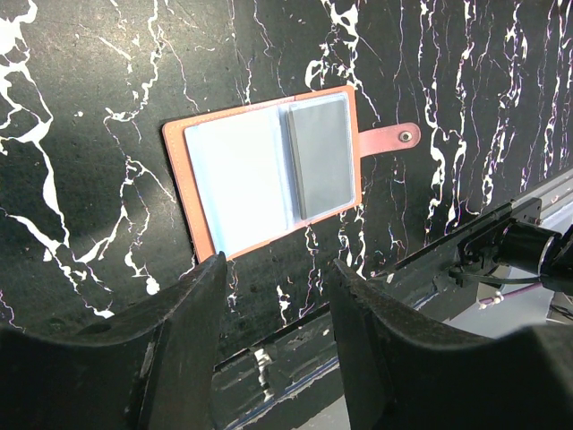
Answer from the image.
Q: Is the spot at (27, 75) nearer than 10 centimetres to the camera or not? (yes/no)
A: no
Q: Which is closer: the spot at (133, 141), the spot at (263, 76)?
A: the spot at (133, 141)
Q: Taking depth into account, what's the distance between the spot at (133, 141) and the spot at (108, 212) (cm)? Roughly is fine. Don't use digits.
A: five centimetres
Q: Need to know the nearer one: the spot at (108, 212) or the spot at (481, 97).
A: the spot at (108, 212)
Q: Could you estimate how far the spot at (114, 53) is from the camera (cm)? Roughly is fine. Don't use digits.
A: nineteen centimetres
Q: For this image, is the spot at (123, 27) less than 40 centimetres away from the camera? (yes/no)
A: yes
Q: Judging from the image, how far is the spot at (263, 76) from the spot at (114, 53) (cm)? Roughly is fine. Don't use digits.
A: ten centimetres
